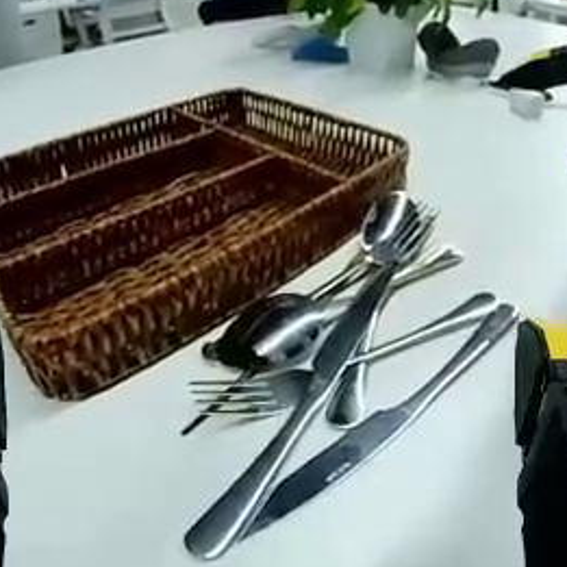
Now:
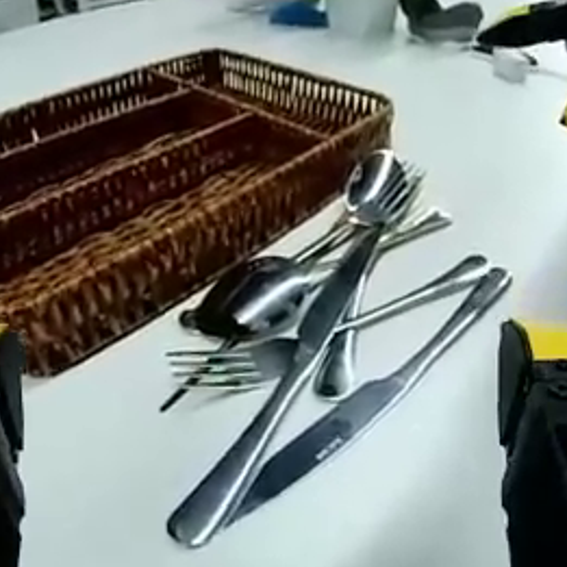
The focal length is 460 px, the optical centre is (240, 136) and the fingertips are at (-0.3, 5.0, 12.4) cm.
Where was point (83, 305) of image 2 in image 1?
[113, 336]
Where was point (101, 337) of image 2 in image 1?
[127, 366]
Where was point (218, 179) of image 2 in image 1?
[240, 217]
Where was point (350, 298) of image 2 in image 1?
[363, 333]
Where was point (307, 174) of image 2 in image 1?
[324, 215]
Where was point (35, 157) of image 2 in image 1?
[64, 193]
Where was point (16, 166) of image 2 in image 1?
[45, 201]
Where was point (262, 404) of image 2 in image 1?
[277, 430]
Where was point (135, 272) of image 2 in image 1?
[160, 306]
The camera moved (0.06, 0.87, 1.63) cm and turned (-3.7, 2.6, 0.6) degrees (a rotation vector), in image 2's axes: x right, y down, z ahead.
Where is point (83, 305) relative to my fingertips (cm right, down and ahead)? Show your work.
In image 1: (113, 336)
Lens distortion: too large to triangulate
Depth ≈ 20.3 cm
Right of the camera ≈ -7.6 cm
Down from the camera ≈ 8.2 cm
From the fingertips = (right, down, depth) - fingertips = (-7.6, 8.2, 20.3) - (-0.3, 5.0, 12.4) = (-7.3, 3.2, 7.9) cm
If I closed now, would that point be between the fingertips? no
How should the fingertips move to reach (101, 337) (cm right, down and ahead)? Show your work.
In image 1: (127, 366)
Lens distortion: too large to triangulate
Depth ≈ 21.6 cm
Right of the camera ≈ -7.3 cm
Down from the camera ≈ 10.5 cm
From the fingertips = (right, down, depth) - fingertips = (-7.3, 10.5, 21.6) - (-0.3, 5.0, 12.4) = (-7.0, 5.5, 9.2) cm
If I closed now, would that point be between the fingertips? no
